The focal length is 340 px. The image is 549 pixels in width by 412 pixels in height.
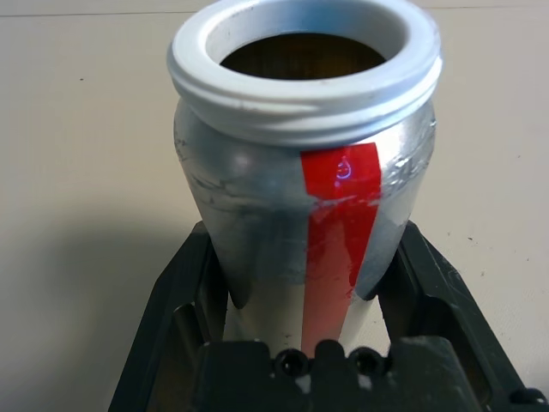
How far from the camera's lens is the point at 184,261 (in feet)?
0.296

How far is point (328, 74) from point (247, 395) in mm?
71

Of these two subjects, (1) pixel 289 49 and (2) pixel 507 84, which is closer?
(1) pixel 289 49

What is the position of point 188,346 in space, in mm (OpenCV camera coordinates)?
(-21, 33, 81)

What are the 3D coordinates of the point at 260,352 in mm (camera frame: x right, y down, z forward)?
(-3, 27, 62)

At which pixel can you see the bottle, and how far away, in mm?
(304, 196), 58 mm

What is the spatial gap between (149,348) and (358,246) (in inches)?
1.89

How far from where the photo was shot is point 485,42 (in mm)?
328

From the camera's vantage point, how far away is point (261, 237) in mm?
66

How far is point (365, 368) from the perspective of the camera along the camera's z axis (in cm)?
6.0

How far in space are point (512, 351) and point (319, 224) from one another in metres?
0.136

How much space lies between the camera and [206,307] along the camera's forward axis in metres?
0.083

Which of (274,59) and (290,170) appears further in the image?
(274,59)

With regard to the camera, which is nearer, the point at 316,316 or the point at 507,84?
the point at 316,316

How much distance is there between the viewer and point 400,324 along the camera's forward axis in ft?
0.293

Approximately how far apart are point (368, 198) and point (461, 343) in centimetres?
3.9

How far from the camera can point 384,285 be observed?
10.0 centimetres

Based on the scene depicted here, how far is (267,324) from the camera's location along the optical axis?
9.5 centimetres
